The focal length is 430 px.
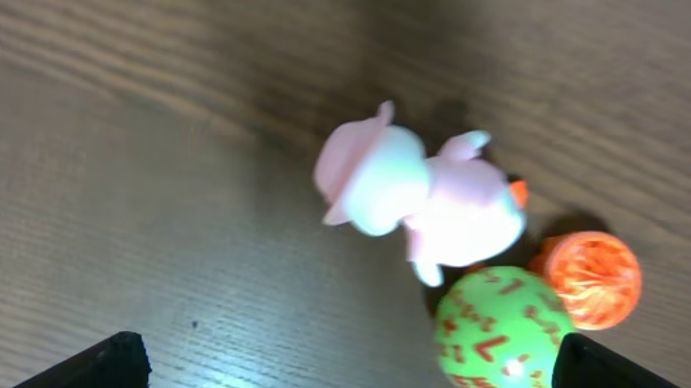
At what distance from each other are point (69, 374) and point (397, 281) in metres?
0.18

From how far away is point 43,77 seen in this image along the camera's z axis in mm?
224

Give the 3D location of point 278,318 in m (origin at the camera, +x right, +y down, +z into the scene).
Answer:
(-0.036, 0.068, 0.231)

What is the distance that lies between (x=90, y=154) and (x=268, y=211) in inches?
3.84

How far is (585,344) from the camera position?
0.273 ft

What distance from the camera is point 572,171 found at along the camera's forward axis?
253 mm

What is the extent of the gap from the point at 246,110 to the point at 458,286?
0.14m

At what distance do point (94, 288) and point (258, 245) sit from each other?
0.09m

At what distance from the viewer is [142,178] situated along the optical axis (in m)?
0.23

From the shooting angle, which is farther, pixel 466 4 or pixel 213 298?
pixel 466 4

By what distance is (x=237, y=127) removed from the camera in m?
0.23

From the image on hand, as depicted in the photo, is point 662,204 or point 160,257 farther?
point 662,204

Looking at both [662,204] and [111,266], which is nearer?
[111,266]

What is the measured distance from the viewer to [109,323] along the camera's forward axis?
222mm

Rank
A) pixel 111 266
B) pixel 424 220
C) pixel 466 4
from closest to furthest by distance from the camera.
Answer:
pixel 424 220, pixel 111 266, pixel 466 4

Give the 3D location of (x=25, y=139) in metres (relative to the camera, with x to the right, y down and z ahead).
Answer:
(-0.167, -0.028, 0.222)

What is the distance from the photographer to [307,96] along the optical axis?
238 mm

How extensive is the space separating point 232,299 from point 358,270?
0.07 m

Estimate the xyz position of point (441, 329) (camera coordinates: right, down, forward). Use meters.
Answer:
(0.047, 0.066, 0.207)

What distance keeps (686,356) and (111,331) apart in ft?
1.09

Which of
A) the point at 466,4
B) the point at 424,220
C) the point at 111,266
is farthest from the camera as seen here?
the point at 466,4

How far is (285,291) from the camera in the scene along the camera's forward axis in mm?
232

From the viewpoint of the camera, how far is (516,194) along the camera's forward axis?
0.24m
